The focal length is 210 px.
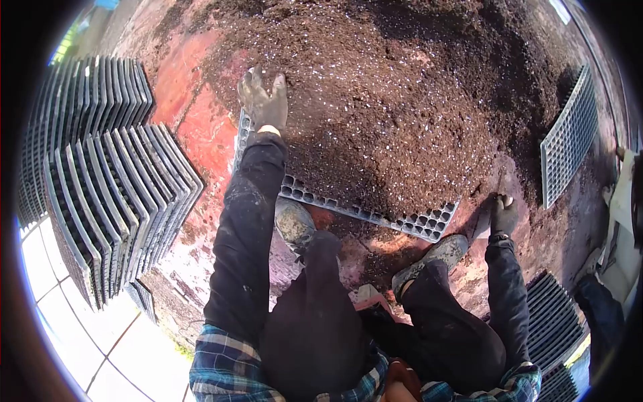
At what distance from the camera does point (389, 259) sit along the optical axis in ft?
1.737

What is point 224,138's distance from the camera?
0.467 m

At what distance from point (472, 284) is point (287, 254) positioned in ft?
1.996

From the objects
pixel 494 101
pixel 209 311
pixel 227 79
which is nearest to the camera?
pixel 209 311

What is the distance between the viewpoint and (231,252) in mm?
234

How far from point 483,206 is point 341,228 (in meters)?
0.382

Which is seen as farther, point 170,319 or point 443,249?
point 170,319

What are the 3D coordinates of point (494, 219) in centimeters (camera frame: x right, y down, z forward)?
(37.9, 4.1, 37.5)

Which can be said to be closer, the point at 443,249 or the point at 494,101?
the point at 494,101

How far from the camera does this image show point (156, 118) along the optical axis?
473 mm

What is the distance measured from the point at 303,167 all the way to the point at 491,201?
483 millimetres

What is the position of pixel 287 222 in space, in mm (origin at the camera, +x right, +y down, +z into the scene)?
(-110, 48, 479)

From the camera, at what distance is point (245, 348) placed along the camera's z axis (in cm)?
15.2

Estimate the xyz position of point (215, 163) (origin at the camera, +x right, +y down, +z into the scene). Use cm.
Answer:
(-32.5, -10.8, 49.4)

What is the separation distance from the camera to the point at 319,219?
0.512m

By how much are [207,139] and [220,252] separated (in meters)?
0.392

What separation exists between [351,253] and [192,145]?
553 millimetres

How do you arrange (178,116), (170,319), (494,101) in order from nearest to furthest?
(494,101)
(178,116)
(170,319)

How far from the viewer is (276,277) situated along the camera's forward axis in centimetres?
60.9

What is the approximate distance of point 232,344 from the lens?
0.492 ft

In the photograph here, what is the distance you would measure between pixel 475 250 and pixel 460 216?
0.141 meters

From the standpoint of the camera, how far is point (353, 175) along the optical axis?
1.296 feet
